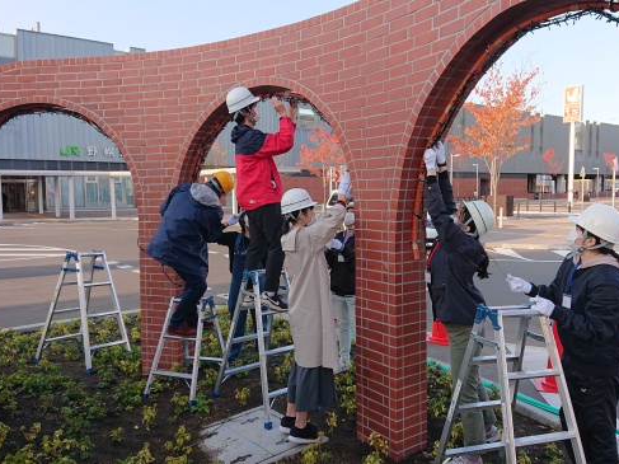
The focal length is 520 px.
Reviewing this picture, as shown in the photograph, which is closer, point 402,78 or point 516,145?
point 402,78

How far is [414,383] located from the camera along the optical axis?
4206mm

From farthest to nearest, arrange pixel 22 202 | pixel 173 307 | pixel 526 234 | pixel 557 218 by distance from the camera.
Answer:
pixel 22 202
pixel 557 218
pixel 526 234
pixel 173 307

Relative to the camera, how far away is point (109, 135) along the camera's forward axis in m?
6.21

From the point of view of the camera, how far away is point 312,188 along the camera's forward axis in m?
44.8

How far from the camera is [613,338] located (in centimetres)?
312

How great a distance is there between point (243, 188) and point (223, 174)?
0.76m

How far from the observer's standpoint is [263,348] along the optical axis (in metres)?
4.60

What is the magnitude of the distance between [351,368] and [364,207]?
2526mm

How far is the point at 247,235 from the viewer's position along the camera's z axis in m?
6.10

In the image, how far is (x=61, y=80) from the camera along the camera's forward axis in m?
6.28

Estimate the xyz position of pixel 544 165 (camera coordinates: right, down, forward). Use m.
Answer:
(26.01, -7.31, 56.03)

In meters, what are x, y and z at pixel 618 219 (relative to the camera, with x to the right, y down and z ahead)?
(1.94, -0.08, 3.16)

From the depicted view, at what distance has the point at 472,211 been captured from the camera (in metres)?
4.24

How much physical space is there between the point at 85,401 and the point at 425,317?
352 cm

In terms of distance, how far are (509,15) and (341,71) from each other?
154 centimetres

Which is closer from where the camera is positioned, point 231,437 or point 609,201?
point 231,437

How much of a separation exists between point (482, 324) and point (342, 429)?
1.92 m

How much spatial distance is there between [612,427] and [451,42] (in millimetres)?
2710

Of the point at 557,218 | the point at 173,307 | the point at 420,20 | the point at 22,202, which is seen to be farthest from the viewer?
the point at 22,202

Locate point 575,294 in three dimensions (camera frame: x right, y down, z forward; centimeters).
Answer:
(173, 40, 328)

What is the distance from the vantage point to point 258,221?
4.80 metres

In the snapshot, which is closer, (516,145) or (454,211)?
(454,211)
